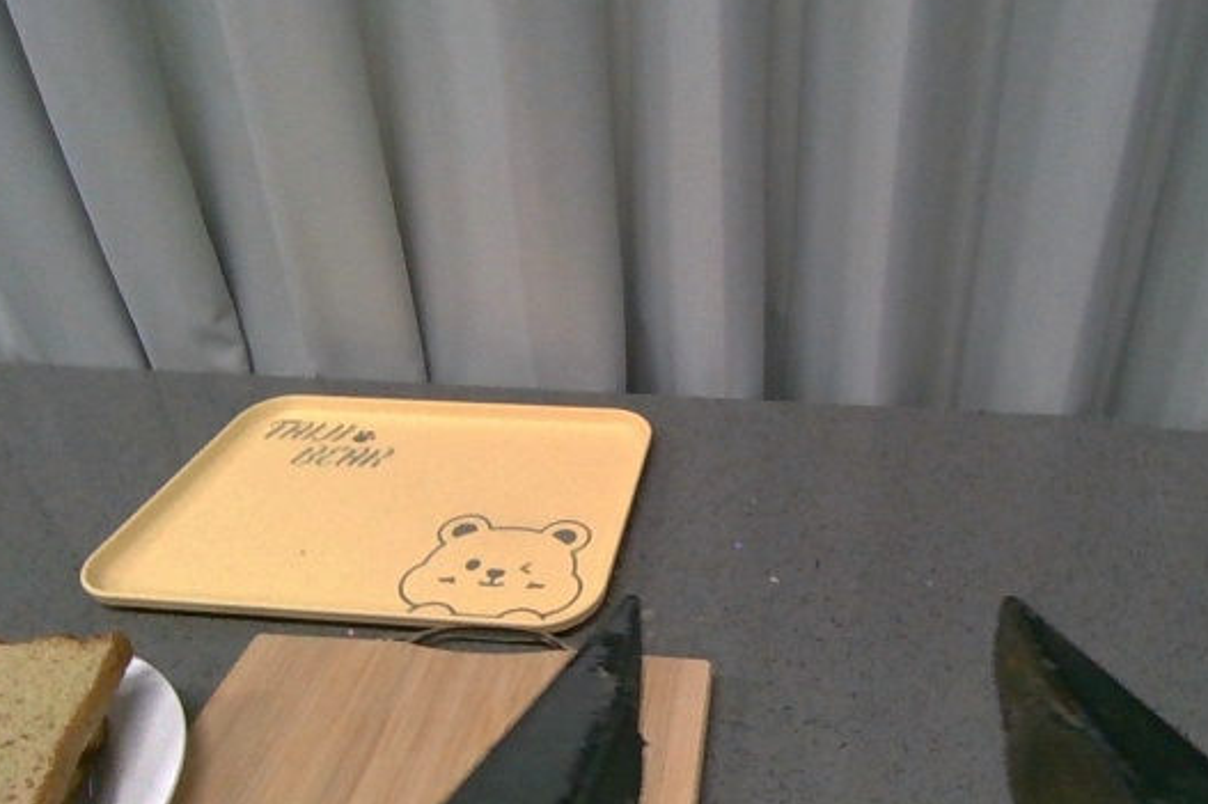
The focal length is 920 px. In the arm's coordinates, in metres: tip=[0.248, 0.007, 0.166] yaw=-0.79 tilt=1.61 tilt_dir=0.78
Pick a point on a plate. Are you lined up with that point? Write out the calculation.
Plate: at (140, 770)
Spot straight below the gripper: below the picture
Error right in the picture ≈ -0.267 m
Error up in the picture ≈ 0.193 m
Picture right, in the arm's axes = (cos(yaw), sin(yaw)) = (cos(-0.79), sin(-0.79)) = (0.704, -0.710)
Picture up, in the arm's axes = (-sin(yaw), cos(yaw)) = (0.710, 0.704)
Move = error right × picture right + error up × picture up = -0.267 × (0.704, -0.710) + 0.193 × (0.710, 0.704) = (-0.051, 0.325) m
Goal = tip + move = (0.248, 0.007) + (-0.051, 0.325) = (0.197, 0.332) m
Length of the move = √((-0.051)² + 0.325²) = 0.329 m
Lined up (within 0.02 m)? 0.329 ≥ 0.02, so no
